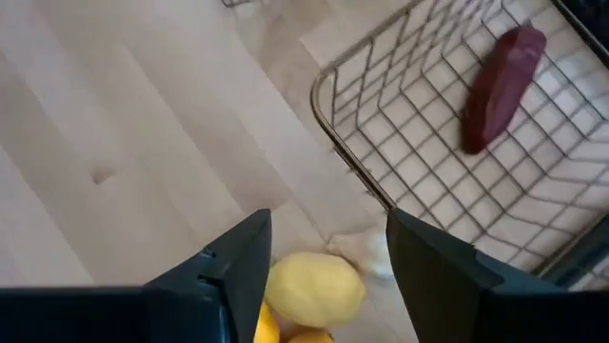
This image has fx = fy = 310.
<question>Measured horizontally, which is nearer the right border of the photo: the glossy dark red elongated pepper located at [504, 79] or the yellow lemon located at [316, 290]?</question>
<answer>The glossy dark red elongated pepper</answer>
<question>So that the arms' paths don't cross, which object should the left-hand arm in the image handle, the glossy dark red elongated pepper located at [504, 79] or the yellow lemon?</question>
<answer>The yellow lemon</answer>
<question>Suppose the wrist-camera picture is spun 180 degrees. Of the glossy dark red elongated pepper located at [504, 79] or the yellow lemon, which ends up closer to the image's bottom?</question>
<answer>The glossy dark red elongated pepper</answer>
